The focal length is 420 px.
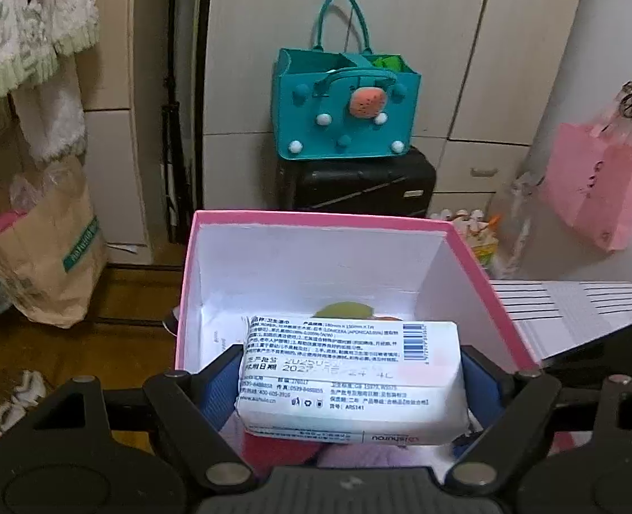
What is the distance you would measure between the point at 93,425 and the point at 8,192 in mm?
994

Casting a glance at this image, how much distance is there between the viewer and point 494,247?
1267mm

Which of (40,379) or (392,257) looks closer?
(392,257)

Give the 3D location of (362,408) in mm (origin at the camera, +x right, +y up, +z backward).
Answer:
(13, -46, -120)

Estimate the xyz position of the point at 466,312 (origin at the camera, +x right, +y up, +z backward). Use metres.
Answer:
(0.110, -0.041, -0.292)

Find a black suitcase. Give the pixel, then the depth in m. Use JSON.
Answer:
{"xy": [355, 183], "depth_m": 0.860}

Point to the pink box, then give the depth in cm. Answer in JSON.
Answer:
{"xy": [321, 222], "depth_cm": 30.4}

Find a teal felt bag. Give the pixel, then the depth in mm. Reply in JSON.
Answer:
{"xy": [347, 104], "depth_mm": 778}

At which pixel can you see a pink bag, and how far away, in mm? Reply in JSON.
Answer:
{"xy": [594, 183], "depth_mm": 882}

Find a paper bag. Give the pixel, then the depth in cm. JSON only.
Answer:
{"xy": [46, 256], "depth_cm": 77.0}

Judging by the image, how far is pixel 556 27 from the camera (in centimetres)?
92.4

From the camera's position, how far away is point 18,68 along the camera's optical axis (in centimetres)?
51.9

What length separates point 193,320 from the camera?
0.258 m

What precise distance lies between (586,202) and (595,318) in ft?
2.138

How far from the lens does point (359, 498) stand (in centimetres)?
5.2

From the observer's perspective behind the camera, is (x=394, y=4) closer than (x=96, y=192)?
Yes

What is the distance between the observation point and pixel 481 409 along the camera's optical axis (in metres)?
0.112

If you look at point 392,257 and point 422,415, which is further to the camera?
point 392,257

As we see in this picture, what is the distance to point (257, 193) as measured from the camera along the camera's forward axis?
3.535ft

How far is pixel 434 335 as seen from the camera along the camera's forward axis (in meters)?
0.138

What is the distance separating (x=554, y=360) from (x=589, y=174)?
0.942 m

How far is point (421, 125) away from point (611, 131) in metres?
0.517

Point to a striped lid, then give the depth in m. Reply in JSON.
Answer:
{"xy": [569, 307], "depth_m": 0.423}
